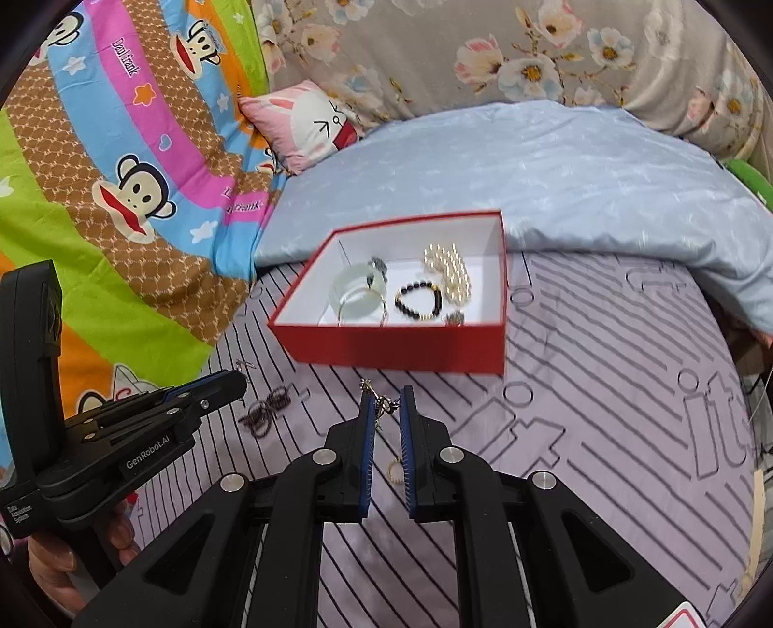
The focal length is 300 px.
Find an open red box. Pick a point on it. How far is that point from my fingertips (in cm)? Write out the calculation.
Where the fingertips would meet: at (390, 407), depth ≈ 12.9 cm
Open red box: at (395, 348), depth ≈ 25.6 cm
Ahead = object depth - fingertip depth = 25.6 - 12.9 = 12.7 cm
Right of the fingertips ≈ 0.5 cm
Down from the fingertips ≈ -1.6 cm
Straight-line distance = sqrt(ahead^2 + right^2 + down^2) = sqrt(12.7^2 + 0.5^2 + (-1.6)^2) = 12.8 cm
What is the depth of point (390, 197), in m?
0.488
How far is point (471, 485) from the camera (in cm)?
6.5
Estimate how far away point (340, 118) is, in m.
0.886
